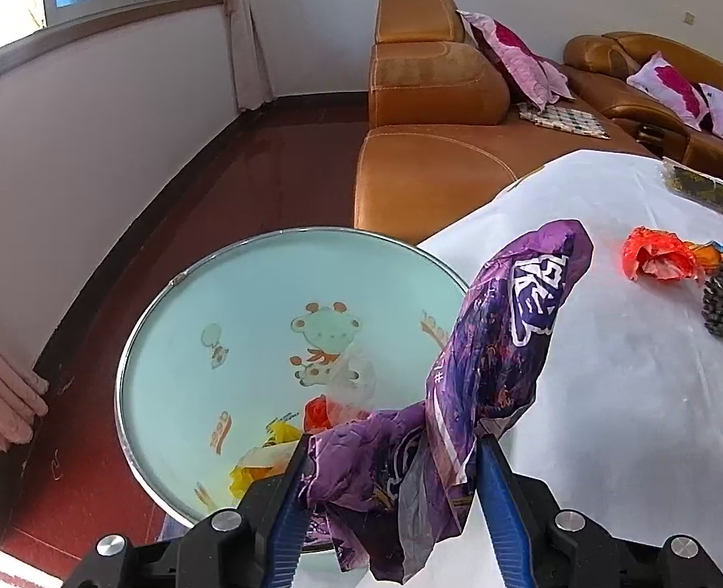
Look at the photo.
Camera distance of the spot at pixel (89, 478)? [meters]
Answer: It's roughly 0.736 m from the lens.
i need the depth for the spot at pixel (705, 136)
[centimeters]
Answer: Its depth is about 145.3 cm.
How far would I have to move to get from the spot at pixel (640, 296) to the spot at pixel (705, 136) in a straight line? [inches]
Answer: They're about 87.8 in apart.
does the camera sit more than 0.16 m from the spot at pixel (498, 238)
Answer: yes
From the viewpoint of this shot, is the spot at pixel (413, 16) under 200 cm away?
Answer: yes
